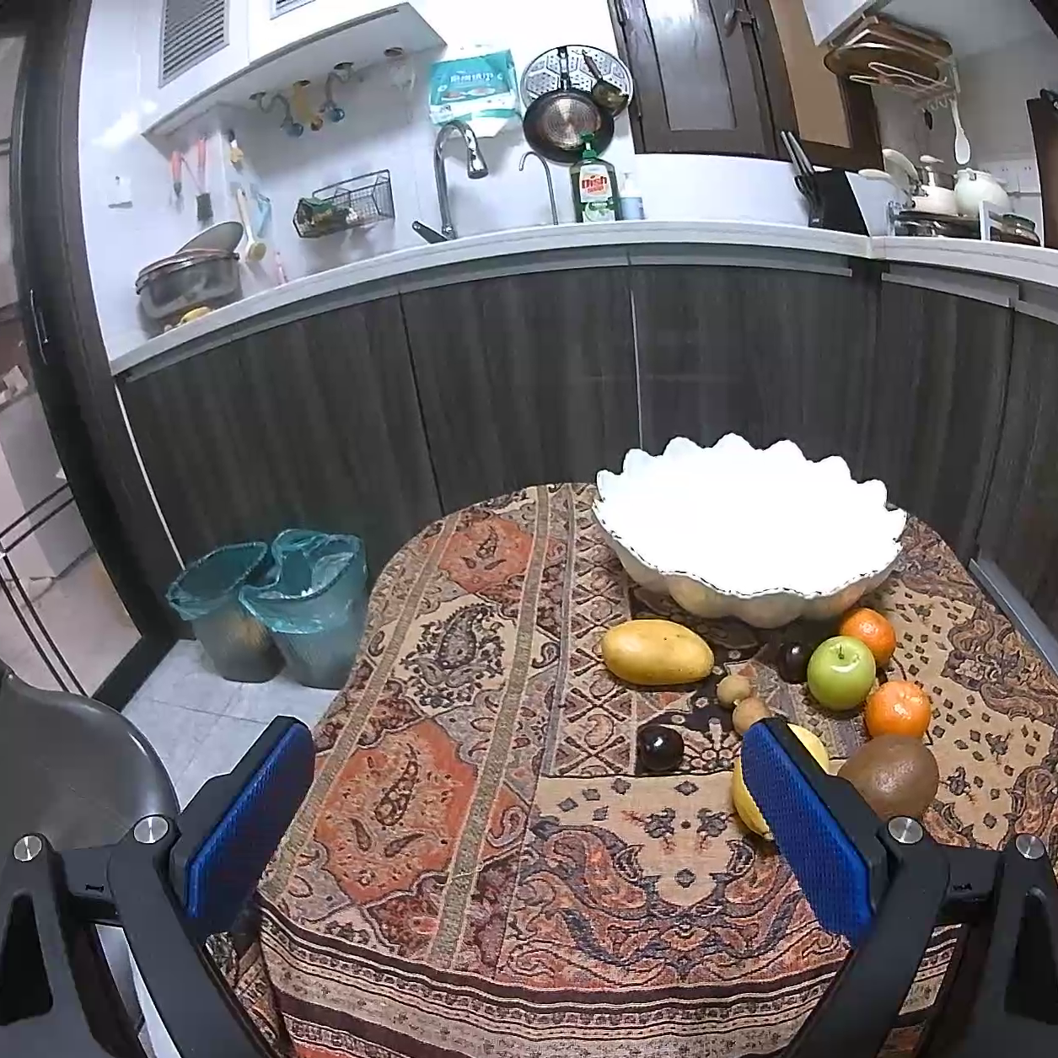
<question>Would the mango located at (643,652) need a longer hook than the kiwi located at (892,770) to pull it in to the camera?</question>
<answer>yes</answer>
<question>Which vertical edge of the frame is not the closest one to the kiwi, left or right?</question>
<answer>left</answer>
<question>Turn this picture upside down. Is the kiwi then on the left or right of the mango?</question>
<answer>left</answer>
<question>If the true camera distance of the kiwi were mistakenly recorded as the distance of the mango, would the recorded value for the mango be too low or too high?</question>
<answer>too low</answer>
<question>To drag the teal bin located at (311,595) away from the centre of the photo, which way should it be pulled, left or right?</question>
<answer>left</answer>
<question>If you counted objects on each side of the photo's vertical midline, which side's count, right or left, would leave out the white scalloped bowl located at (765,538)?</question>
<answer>left</answer>
